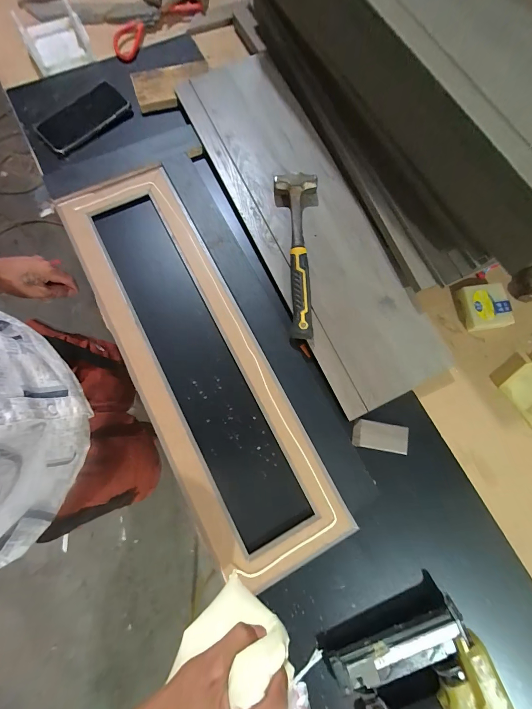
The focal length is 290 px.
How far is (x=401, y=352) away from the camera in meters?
0.463

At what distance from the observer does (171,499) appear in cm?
117.4

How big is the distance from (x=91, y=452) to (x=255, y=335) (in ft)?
1.089

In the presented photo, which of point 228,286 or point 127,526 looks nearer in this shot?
point 228,286

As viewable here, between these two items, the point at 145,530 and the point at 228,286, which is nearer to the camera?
the point at 228,286

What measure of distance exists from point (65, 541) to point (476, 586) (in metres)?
1.327

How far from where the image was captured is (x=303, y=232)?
18.56 inches

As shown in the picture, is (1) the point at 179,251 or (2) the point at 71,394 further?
(1) the point at 179,251

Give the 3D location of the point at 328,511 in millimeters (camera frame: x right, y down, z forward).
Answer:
(88, 221, 408)

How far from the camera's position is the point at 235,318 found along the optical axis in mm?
466

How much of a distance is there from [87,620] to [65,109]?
1.582m

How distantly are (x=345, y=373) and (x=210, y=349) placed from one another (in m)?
0.217

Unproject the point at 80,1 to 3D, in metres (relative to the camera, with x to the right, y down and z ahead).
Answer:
(-0.374, -0.713, 0.586)

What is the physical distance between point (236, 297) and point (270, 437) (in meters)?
0.229

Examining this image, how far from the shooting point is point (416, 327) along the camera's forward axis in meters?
0.468

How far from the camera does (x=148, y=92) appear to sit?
52.9 cm

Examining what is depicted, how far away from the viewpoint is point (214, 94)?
530 mm

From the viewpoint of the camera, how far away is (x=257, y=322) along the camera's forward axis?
47.0 centimetres

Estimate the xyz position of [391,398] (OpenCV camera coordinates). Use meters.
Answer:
(0.192, 0.067, 0.441)

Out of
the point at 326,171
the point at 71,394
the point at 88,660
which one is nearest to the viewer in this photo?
the point at 71,394

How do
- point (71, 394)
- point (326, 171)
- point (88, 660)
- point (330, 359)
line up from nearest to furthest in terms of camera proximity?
1. point (71, 394)
2. point (330, 359)
3. point (326, 171)
4. point (88, 660)

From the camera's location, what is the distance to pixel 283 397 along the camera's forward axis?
1.476 ft

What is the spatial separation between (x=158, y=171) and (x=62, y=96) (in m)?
0.235
